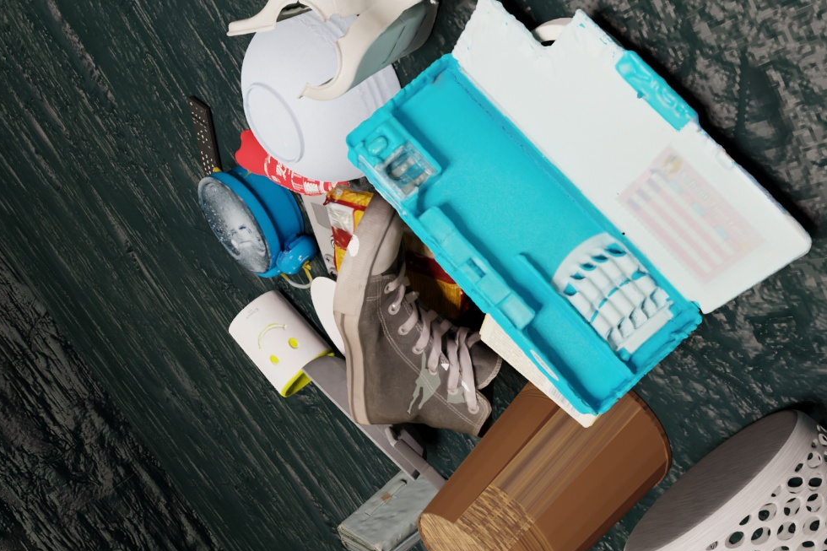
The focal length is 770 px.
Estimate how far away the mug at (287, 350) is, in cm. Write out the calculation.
Opposite edges: (244, 308), (309, 381)
Actual size ~ 12.0 cm
Apparent size = sqrt((309 - 244)**2 + (381 - 308)**2) = 98 px
Depth = focal length * actual size / apparent size = 770 * 12.0 / 98 = 94.3 cm
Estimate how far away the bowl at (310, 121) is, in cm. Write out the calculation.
Opposite edges: (313, 10), (313, 179)
Actual size ~ 13.3 cm
Apparent size = 179 - 10 = 169 px
Depth = focal length * actual size / apparent size = 770 * 13.3 / 169 = 60.6 cm
